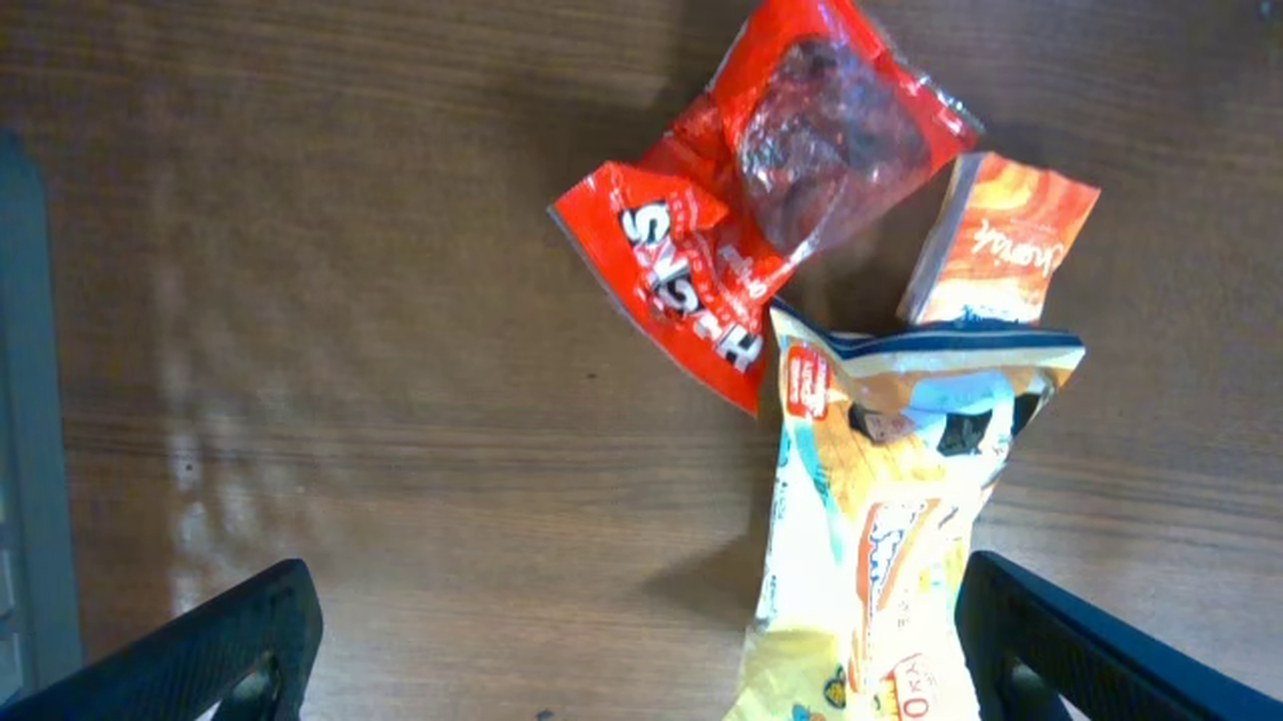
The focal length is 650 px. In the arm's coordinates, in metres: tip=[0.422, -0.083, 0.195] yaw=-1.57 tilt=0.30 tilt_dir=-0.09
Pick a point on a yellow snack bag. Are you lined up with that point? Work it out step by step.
Yellow snack bag: at (911, 403)
Where the gripper would land: (629, 366)
Gap right in the image ≈ 0.107 m
Gap up in the image ≈ -0.004 m
Image right, in the arm's axes = (cos(yaw), sin(yaw)) = (cos(-1.57), sin(-1.57)) = (0.001, -1.000)
Image up, in the arm's axes = (-sin(yaw), cos(yaw)) = (1.000, 0.001)
Move = gap right * image right + gap up * image up = 0.107 * (0.001, -1.000) + (-0.004) * (1.000, 0.001) = (-0.004, -0.107) m
Target = tip + move = (0.422, -0.083) + (-0.004, -0.107) = (0.418, -0.190) m
Length of the move = sqrt((-0.004)^2 + (-0.107)^2) = 0.107 m
Lined up (within 0.02 m)? 0.107 >= 0.02, so no
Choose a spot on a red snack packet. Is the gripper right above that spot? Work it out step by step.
Red snack packet: at (822, 129)
Where the gripper would land: (629, 366)
Gap right in the image ≈ 0.071 m
Gap up in the image ≈ 0.098 m
Image right, in the arm's axes = (cos(yaw), sin(yaw)) = (cos(-1.57), sin(-1.57)) = (0.001, -1.000)
Image up, in the arm's axes = (-sin(yaw), cos(yaw)) = (1.000, 0.001)
Move = gap right * image right + gap up * image up = 0.071 * (0.001, -1.000) + 0.098 * (1.000, 0.001) = (0.098, -0.071) m
Target = tip + move = (0.422, -0.083) + (0.098, -0.071) = (0.520, -0.154) m
Length of the move = sqrt(0.098^2 + (-0.071)^2) = 0.121 m
Lined up (within 0.02 m)? 0.121 >= 0.02, so no
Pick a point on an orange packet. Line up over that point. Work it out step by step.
Orange packet: at (1013, 217)
Where the gripper would land: (629, 366)
Gap right in the image ≈ 0.151 m
Gap up in the image ≈ 0.067 m
Image right, in the arm's axes = (cos(yaw), sin(yaw)) = (cos(-1.57), sin(-1.57)) = (0.001, -1.000)
Image up, in the arm's axes = (-sin(yaw), cos(yaw)) = (1.000, 0.001)
Move = gap right * image right + gap up * image up = 0.151 * (0.001, -1.000) + 0.067 * (1.000, 0.001) = (0.067, -0.151) m
Target = tip + move = (0.422, -0.083) + (0.067, -0.151) = (0.489, -0.234) m
Length of the move = sqrt(0.067^2 + (-0.151)^2) = 0.165 m
Lined up before moving (within 0.02 m)? 0.165 >= 0.02, so no
